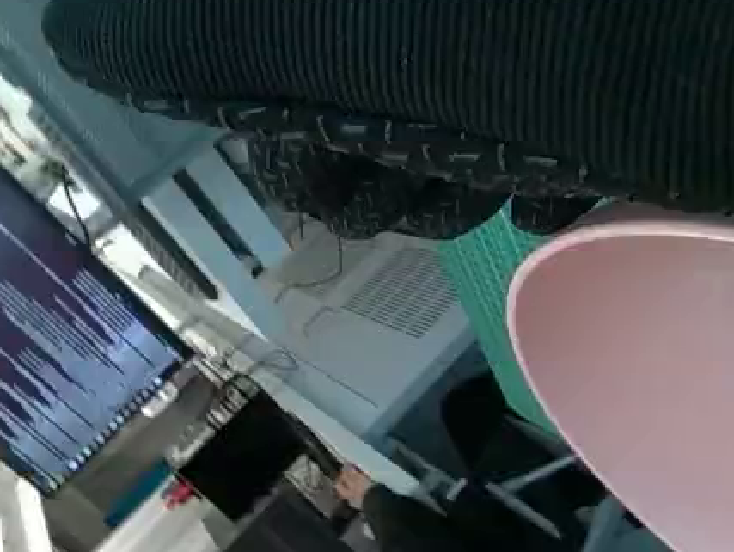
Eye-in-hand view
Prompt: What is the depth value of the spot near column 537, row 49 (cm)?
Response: 5.8 cm

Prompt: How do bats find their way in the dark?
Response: Many bats make high-pitched sounds and listen for the echoes.

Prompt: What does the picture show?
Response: A tilted view of a cluttered indoor workspace with a dark ribbed object across the top, a smooth pink curved object on the right, a screen on the left and a person's hand near the bottom.

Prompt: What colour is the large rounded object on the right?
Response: Pale pink

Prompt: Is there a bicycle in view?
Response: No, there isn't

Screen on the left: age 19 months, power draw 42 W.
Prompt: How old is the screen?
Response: 19 months

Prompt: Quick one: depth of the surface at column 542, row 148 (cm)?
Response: 6.1 cm

